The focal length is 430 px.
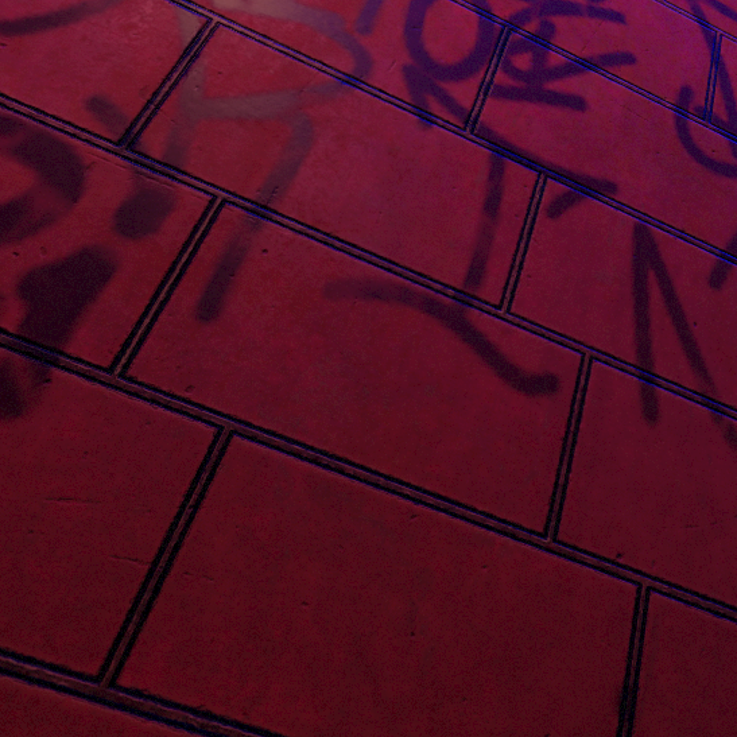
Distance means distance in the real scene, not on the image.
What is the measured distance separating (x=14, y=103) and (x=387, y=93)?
905 mm

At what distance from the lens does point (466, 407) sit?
101 centimetres

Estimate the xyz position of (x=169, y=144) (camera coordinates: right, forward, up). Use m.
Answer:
(-0.48, 1.09, 0.54)

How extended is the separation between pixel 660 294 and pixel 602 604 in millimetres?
848

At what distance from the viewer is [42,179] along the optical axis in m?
1.02

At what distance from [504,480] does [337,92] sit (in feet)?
3.68

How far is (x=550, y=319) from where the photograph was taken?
3.65ft

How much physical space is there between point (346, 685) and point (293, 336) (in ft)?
2.34

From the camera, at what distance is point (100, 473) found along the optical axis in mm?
857

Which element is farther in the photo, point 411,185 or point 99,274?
point 411,185

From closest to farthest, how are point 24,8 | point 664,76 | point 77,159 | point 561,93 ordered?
point 77,159
point 24,8
point 561,93
point 664,76

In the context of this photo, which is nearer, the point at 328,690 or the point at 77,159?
the point at 328,690

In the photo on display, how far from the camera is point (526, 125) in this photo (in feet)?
4.26

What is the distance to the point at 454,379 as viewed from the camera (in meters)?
1.02

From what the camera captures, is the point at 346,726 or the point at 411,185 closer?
the point at 346,726

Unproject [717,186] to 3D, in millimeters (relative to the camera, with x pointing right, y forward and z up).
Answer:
(1135, 1355, 589)

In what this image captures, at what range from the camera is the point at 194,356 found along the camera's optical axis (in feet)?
3.11

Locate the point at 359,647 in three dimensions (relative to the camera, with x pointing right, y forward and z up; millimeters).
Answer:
(-16, 828, -546)

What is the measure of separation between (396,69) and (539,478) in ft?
3.97

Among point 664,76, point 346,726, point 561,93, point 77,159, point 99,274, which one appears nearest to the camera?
point 346,726

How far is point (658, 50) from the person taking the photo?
1.50 metres

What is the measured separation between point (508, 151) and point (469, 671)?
133cm

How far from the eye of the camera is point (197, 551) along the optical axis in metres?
0.84
